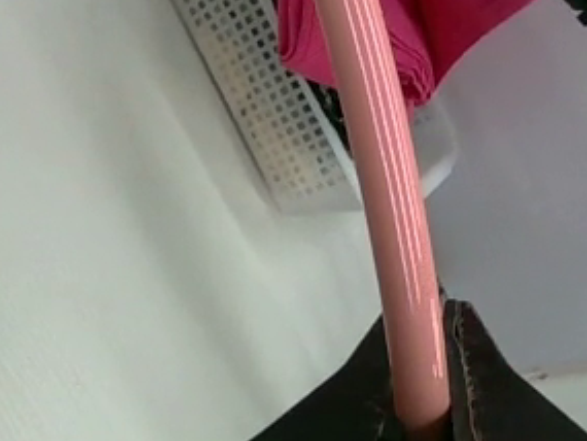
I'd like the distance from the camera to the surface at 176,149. ~25.9 inches
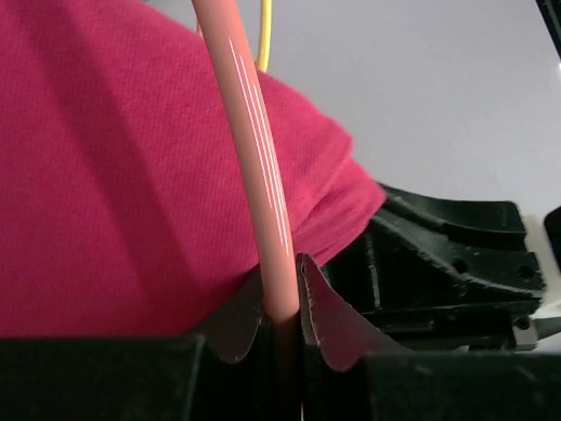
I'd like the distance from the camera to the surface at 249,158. ~3.5 inches
